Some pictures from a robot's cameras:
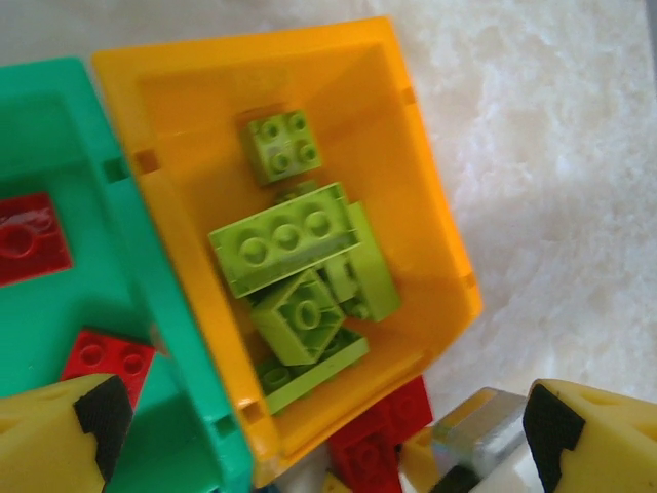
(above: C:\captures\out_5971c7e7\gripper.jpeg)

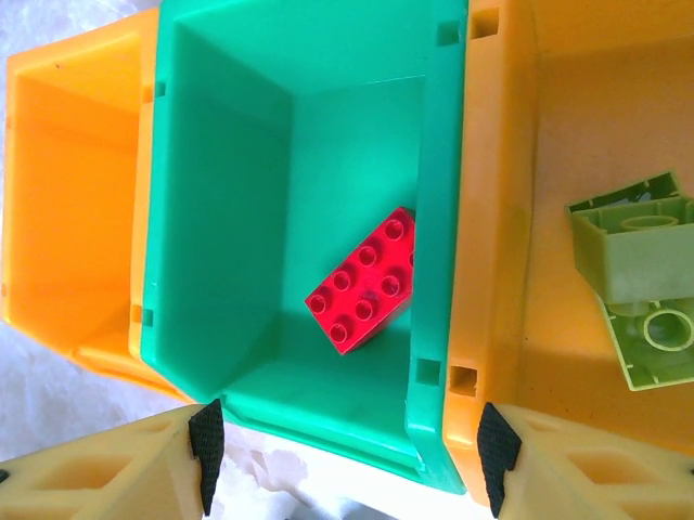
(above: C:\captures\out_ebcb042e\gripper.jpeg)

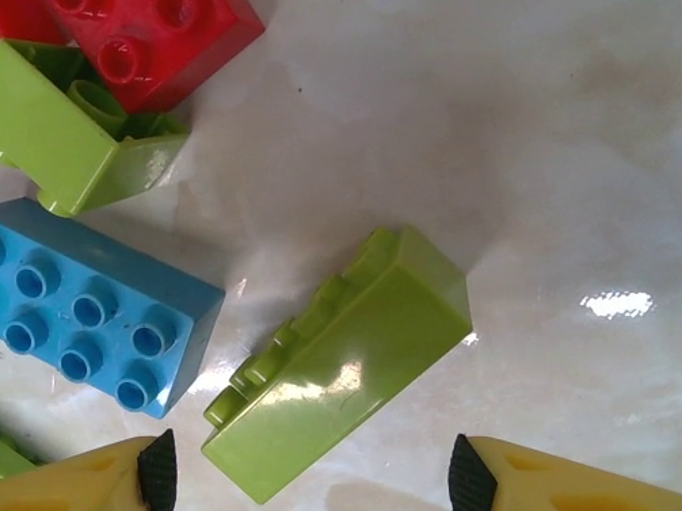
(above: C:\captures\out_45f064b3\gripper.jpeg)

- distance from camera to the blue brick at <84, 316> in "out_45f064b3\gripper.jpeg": 4.9 in
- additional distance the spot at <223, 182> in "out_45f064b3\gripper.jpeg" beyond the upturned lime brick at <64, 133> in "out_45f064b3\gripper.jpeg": 1.1 in
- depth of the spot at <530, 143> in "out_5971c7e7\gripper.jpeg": 13.0 in
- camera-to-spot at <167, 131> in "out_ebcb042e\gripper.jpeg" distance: 6.4 in
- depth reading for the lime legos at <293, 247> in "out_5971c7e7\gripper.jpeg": 7.3 in
